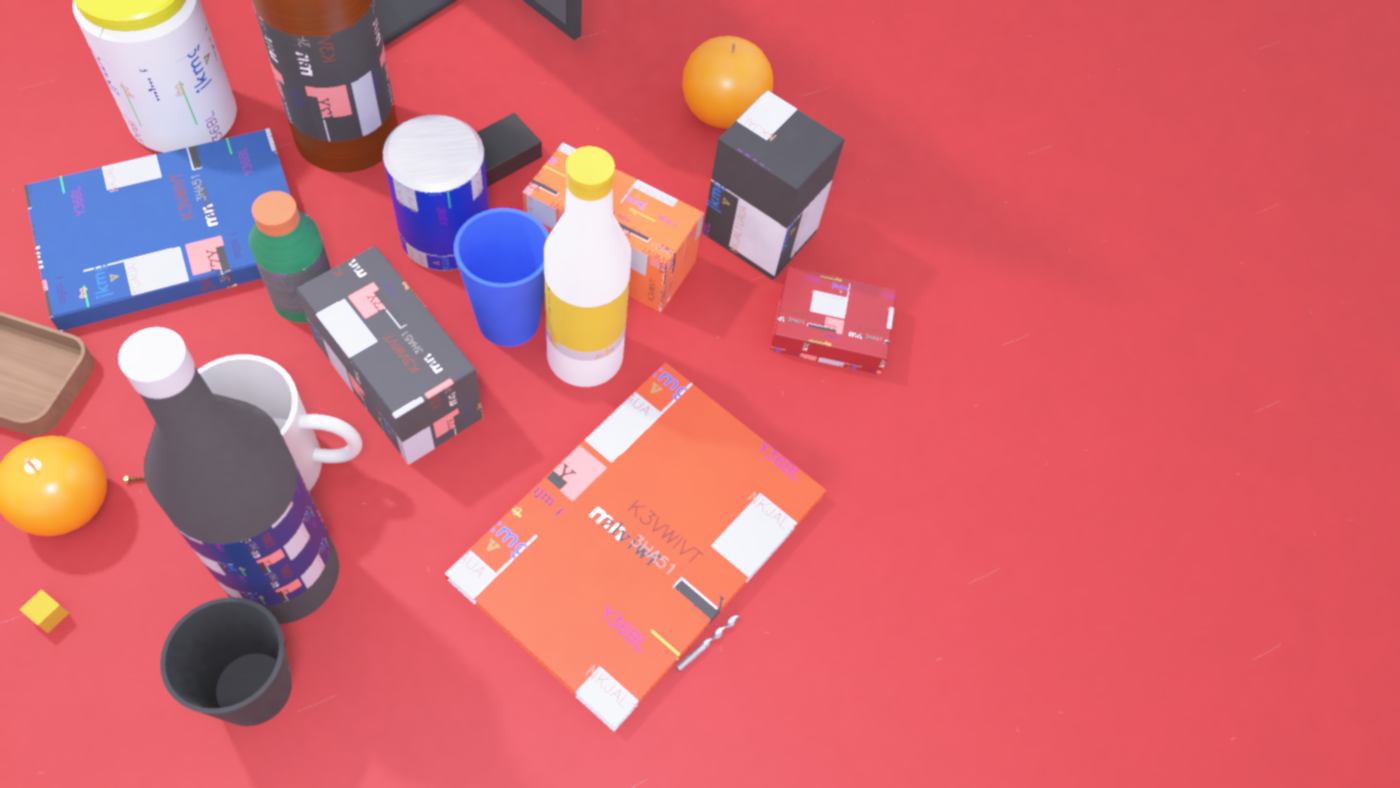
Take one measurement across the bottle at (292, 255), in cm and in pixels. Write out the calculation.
True size ≈ 4.9 cm
Edges: (258, 268), (322, 244)
Size in the image = sqrt((322 - 258)^2 + (268 - 244)^2) = 68 px
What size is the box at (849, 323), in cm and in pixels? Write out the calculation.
True size ≈ 9.1 cm
Edges: (778, 308), (890, 332)
Size in the image = sqrt((890 - 778)^2 + (332 - 308)^2) = 115 px
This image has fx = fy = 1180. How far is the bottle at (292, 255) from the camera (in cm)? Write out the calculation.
Depth = focal length * true size / size in the image = 1180 * 4.9 / 68 = 85.0 cm
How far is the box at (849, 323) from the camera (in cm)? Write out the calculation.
Depth = focal length * true size / size in the image = 1180 * 9.1 / 115 = 93.4 cm
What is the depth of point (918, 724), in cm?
82.0
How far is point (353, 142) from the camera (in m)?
0.969
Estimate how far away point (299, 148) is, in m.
0.994
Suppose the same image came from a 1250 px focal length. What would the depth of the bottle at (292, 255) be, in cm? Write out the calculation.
Depth = focal length * true size / size in the image = 1250 * 4.9 / 68 = 90.1 cm
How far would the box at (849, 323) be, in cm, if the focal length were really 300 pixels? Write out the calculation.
Depth = focal length * true size / size in the image = 300 * 9.1 / 115 = 23.7 cm
